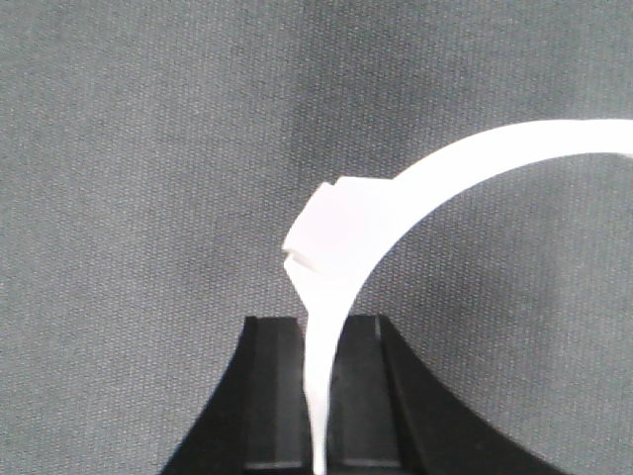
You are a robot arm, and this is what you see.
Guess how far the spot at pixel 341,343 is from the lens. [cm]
The spot at pixel 341,343 sits 10.4 cm from the camera.
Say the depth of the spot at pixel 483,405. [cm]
From where the picture was taken, the spot at pixel 483,405 is about 19.7 cm away.
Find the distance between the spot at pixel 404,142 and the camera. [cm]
In camera coordinates, the spot at pixel 404,142 has a depth of 20.0 cm.
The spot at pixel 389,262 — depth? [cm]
The photo places the spot at pixel 389,262 at a depth of 20.0 cm.
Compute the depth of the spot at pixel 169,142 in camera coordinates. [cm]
From where the picture was taken, the spot at pixel 169,142 is about 20.9 cm away.
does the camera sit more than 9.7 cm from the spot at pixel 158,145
yes
